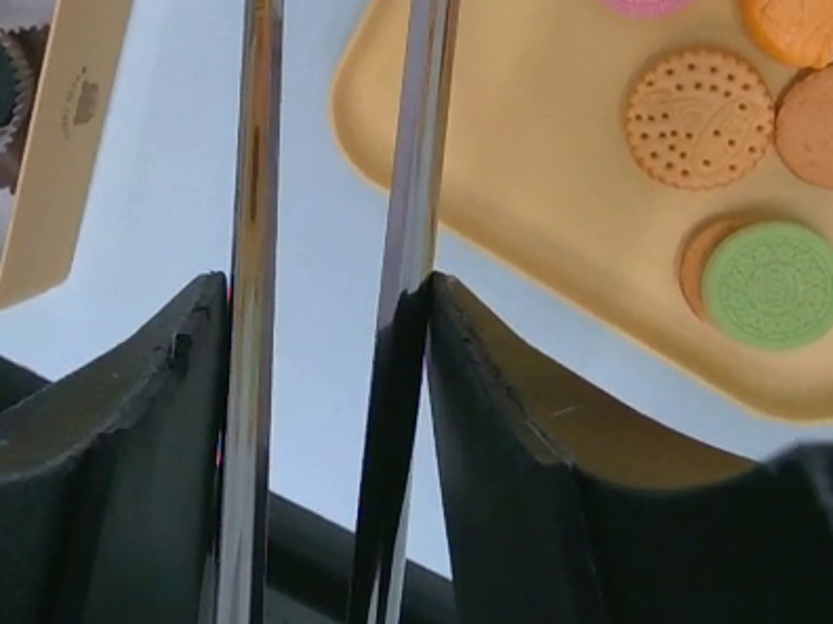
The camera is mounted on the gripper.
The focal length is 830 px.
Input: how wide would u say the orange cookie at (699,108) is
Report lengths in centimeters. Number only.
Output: 4.7
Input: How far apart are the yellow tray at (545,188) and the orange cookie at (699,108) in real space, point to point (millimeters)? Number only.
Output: 59
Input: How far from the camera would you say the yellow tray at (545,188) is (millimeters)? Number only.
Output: 303
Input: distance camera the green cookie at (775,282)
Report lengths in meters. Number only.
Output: 0.271
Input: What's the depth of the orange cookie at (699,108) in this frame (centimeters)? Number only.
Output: 27.5
